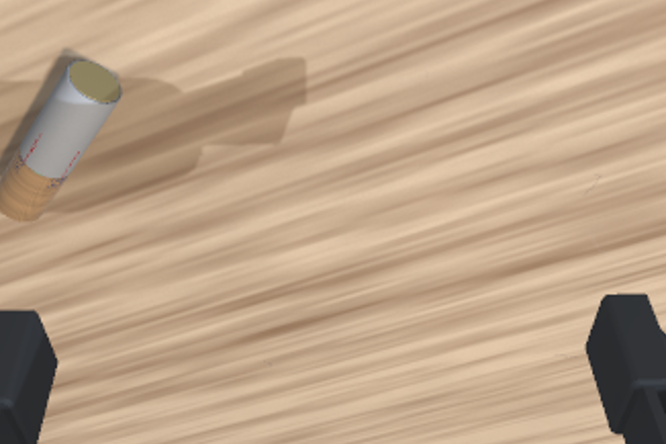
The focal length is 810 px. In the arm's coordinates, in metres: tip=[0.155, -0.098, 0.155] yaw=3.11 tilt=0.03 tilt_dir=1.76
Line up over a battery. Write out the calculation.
Battery: pixel (56, 140)
Spot straight below the gripper: (312, 3)
Offset right in the image ≈ -0.064 m
Offset up in the image ≈ -0.028 m
Image right, in the arm's axes = (cos(yaw), sin(yaw)) = (cos(3.11), sin(3.11)) = (-1.000, 0.032)
Image up, in the arm's axes = (-sin(yaw), cos(yaw)) = (-0.032, -1.000)
Move = offset right × image right + offset up × image up = -0.064 × (-1.000, 0.032) + (-0.028) × (-0.032, -1.000) = (0.065, 0.026) m
New position = tip + move = (0.155, -0.098) + (0.065, 0.026) = (0.220, -0.072) m
Distance to move = √(0.065² + 0.026²) = 0.070 m
Lined up before moving (within 0.02 m)? 0.070 ≥ 0.02, so no
